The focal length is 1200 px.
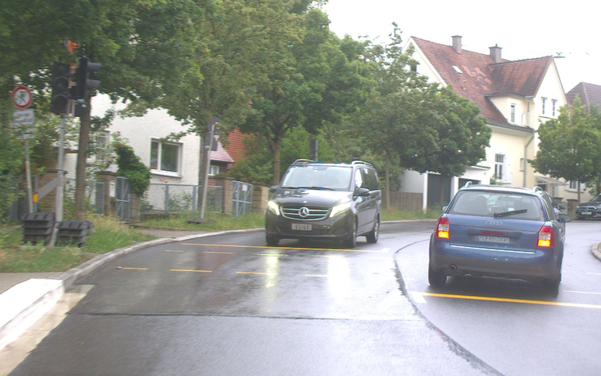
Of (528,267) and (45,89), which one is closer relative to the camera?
(528,267)

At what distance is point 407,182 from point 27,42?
4675 centimetres

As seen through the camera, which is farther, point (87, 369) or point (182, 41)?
point (182, 41)

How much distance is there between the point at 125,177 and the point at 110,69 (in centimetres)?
1360

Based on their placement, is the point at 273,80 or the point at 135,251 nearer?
the point at 135,251

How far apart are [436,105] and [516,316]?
121 ft

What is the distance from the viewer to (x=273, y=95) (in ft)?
114

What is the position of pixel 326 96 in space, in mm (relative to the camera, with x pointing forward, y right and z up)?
(36816, 804, 2792)

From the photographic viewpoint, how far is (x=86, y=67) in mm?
19280

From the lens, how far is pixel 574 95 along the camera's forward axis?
74.8 metres

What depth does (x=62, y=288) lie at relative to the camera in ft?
41.9

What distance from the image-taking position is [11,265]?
14996 millimetres

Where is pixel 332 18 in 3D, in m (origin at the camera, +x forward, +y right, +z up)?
(37.10, 1.00, 5.19)

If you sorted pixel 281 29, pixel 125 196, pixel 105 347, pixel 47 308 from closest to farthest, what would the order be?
1. pixel 105 347
2. pixel 47 308
3. pixel 281 29
4. pixel 125 196

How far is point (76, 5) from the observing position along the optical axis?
15.2 m

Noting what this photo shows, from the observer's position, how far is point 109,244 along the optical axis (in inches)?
749

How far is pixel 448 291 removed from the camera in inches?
617

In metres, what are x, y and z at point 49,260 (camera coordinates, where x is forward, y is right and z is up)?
(15.45, -3.24, -0.92)

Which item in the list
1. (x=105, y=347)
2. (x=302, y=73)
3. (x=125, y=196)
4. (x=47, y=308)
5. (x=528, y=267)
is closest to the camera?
(x=105, y=347)

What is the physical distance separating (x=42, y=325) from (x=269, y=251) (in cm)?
1082

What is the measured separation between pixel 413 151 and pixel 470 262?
3592cm

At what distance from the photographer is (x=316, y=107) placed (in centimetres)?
3775

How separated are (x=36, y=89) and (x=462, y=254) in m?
10.1
